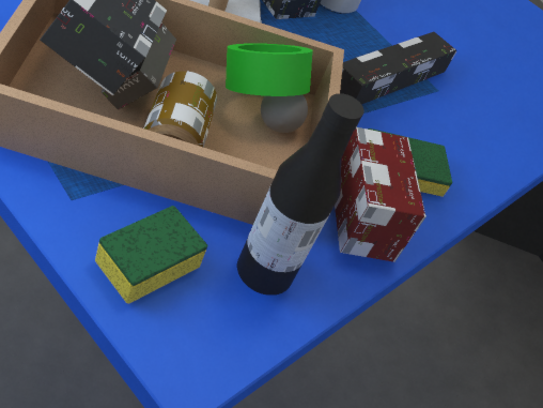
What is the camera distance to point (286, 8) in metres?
1.080

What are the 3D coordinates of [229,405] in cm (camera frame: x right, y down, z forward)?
(-3.8, 18.0, 69.1)

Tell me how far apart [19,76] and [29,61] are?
0.030 meters

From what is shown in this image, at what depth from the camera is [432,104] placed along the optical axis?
1063 millimetres

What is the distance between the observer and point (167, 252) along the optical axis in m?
0.716

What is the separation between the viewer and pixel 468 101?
3.588 ft

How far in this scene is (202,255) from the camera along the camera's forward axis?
743 millimetres

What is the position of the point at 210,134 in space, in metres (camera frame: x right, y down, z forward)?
(-0.072, -0.082, 0.887)

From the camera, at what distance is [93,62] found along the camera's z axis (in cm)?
77.7

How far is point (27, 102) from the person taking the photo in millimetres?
734

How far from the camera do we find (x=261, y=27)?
3.063 ft

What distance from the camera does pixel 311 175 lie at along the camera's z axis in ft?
2.143

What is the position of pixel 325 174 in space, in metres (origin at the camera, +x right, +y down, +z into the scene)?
(0.046, -0.026, 0.653)
